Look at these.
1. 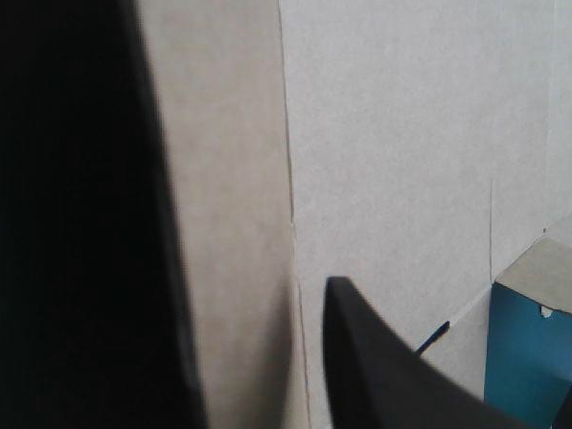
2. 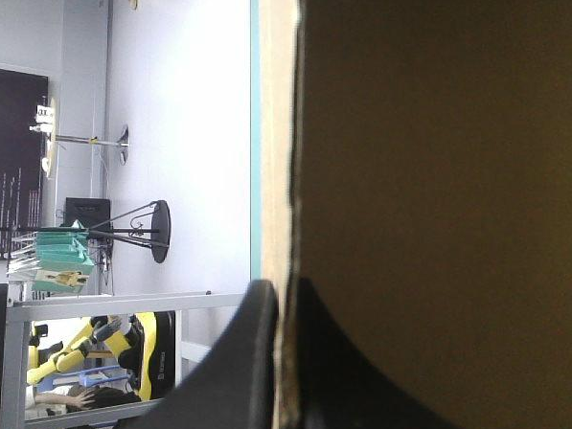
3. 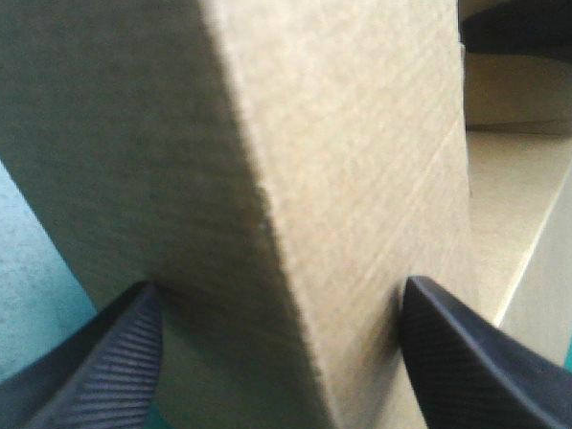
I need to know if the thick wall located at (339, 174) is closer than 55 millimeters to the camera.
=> No
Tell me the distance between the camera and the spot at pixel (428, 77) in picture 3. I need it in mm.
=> Around 126 millimeters
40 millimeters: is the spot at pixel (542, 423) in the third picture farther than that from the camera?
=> Yes
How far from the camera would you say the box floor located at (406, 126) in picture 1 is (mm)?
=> Around 210 millimeters
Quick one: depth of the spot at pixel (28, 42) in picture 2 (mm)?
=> Around 3605 millimeters
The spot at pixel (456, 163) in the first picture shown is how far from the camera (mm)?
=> Around 252 millimeters
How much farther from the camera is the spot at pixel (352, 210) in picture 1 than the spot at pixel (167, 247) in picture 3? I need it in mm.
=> 84 millimeters
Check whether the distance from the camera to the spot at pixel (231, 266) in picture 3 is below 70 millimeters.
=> No
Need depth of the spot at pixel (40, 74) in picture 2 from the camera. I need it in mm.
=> Around 3628 millimeters
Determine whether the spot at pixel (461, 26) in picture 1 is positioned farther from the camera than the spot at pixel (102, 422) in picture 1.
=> Yes
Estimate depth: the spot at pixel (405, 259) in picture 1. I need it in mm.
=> Around 228 millimeters
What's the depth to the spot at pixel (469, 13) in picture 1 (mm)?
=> Around 236 millimeters
